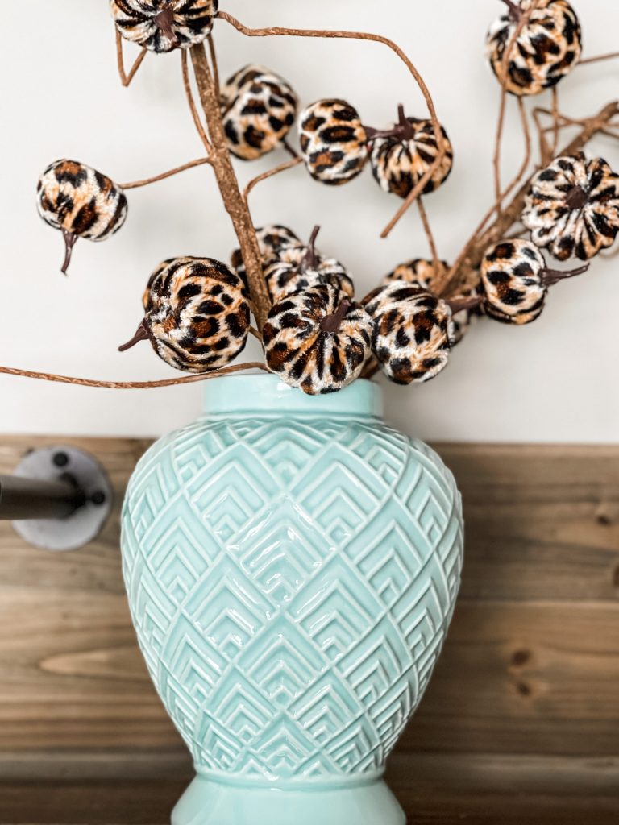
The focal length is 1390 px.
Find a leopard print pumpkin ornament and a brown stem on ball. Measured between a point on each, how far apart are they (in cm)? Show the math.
Leopard print pumpkin ornament: pixel (194, 315), depth ≈ 67.7 cm
Brown stem on ball: pixel (560, 275), depth ≈ 72.5 cm
Offset across the image ≈ 18.8 cm
Depth offset = 72.5 − 67.7 = 4.8 cm
Total distance = √(offset across the image² + depth offset²) = √(18.8² + 4.8²) = 19.4 cm
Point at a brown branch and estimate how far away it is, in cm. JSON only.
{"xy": [230, 184], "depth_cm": 73.1}
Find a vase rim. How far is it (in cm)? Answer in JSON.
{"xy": [286, 398], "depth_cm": 71.0}
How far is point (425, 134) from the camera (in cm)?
77.5
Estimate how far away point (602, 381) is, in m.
0.874
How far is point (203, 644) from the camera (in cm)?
68.3
